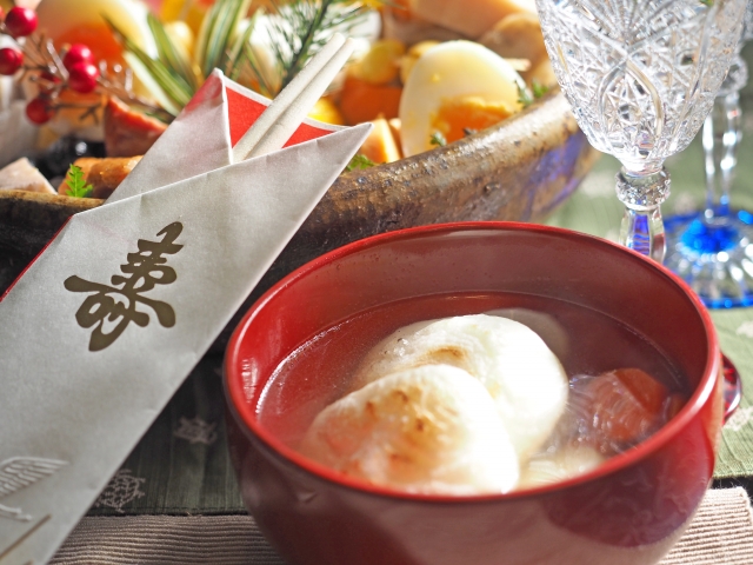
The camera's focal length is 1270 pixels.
[INFO] point-to-point distance the pair of chopsticks located at [294, 101]–point [38, 310]: 10.1 centimeters
[INFO] nearer to lens (the grilled mochi ball located at [418, 436] / the pair of chopsticks located at [294, 101]): the grilled mochi ball
[INFO] viewer distance to the bowl rim located at [378, 490]: 27.1 centimeters
[INFO] proximity winner the hard-boiled egg half located at [455, 94] vs point [38, 310]: point [38, 310]
[INFO] depth at point [165, 166]: 37.3 centimeters
[INFO] real distance the hard-boiled egg half located at [455, 94] to the grilled mochi ball located at [418, 436]: 20.5 centimeters
